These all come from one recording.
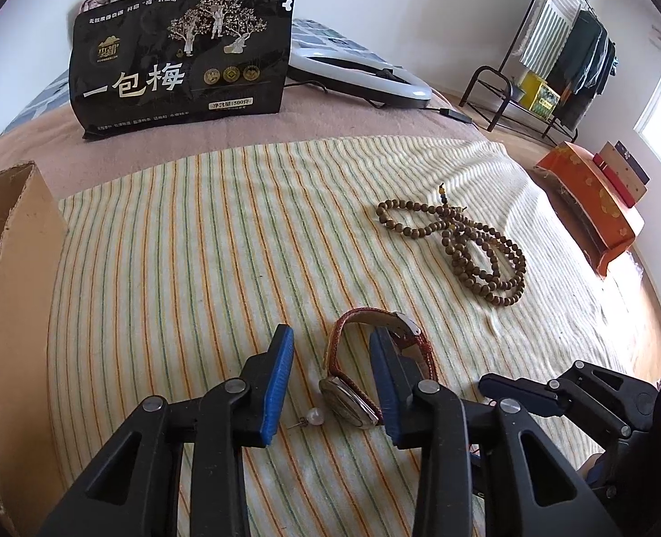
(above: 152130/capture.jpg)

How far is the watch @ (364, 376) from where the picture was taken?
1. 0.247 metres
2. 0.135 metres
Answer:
2. 0.135 metres
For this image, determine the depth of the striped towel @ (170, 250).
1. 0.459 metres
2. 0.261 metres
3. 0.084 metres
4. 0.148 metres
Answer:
4. 0.148 metres
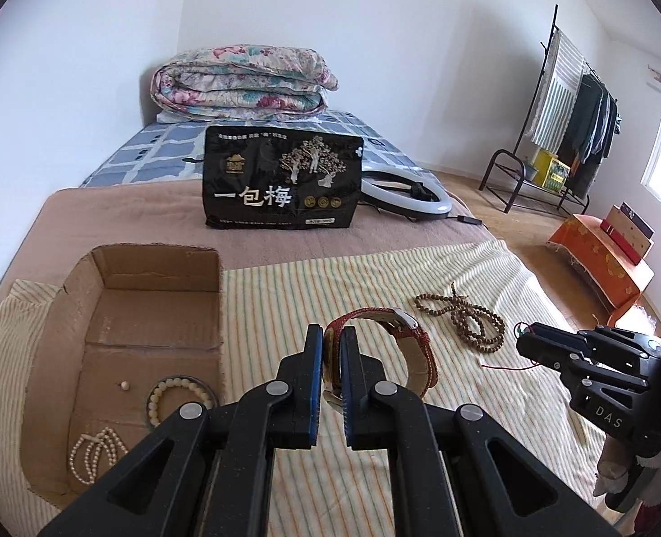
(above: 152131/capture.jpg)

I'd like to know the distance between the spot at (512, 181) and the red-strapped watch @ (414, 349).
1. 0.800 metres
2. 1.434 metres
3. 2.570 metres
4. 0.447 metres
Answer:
3. 2.570 metres
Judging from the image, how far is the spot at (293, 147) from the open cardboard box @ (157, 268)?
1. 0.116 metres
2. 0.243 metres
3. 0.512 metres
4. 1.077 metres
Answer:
2. 0.243 metres
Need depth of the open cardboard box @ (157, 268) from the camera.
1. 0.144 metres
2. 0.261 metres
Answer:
2. 0.261 metres
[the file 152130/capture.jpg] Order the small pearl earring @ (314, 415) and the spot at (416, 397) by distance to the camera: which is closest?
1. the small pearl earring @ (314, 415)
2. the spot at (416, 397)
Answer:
2. the spot at (416, 397)
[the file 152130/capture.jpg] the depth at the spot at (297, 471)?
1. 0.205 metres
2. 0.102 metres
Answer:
2. 0.102 metres
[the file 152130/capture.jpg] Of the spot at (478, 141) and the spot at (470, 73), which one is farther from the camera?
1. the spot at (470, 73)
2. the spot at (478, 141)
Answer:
1. the spot at (470, 73)
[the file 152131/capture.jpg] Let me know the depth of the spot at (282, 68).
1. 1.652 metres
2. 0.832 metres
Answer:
2. 0.832 metres
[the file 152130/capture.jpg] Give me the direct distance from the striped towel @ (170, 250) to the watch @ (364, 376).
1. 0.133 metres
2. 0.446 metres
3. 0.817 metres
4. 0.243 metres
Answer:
1. 0.133 metres
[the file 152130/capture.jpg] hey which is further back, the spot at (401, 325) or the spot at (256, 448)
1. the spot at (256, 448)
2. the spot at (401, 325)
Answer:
2. the spot at (401, 325)
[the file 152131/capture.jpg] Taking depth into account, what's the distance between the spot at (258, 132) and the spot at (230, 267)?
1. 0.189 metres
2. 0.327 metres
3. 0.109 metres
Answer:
1. 0.189 metres
